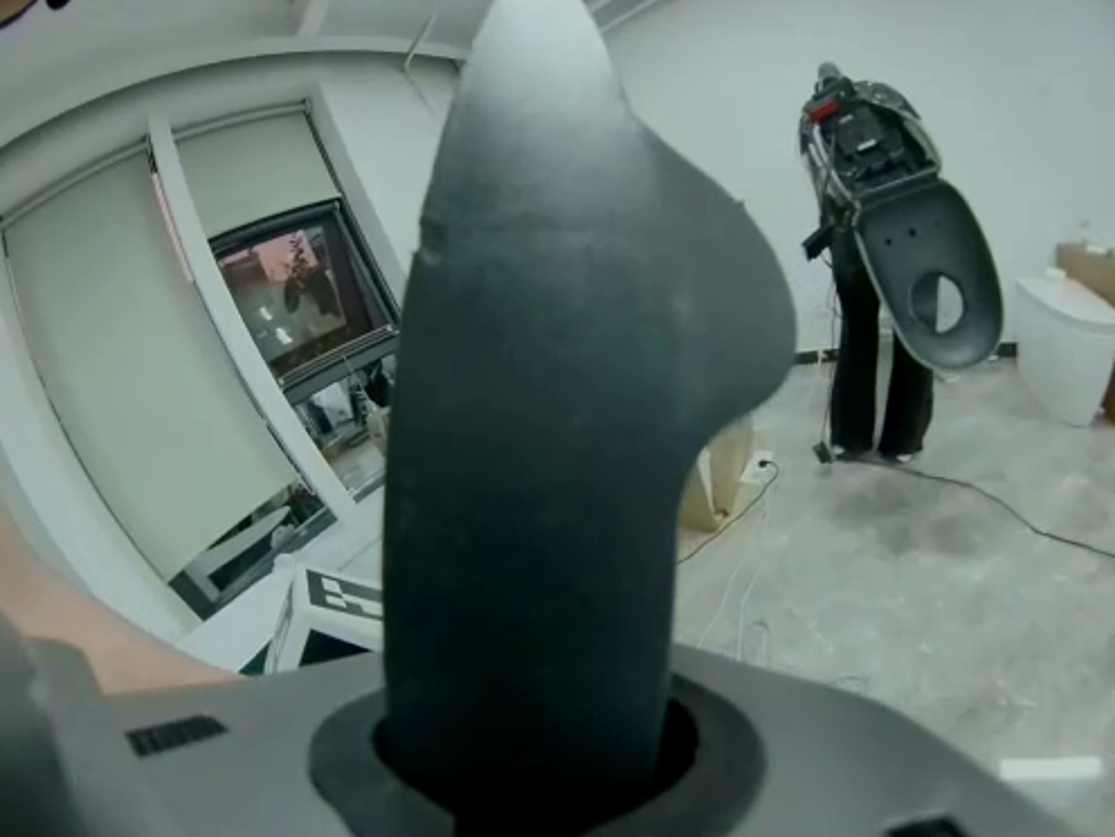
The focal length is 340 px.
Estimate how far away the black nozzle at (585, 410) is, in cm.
5.8
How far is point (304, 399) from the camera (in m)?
1.386
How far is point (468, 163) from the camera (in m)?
0.054
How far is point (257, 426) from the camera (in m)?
1.183
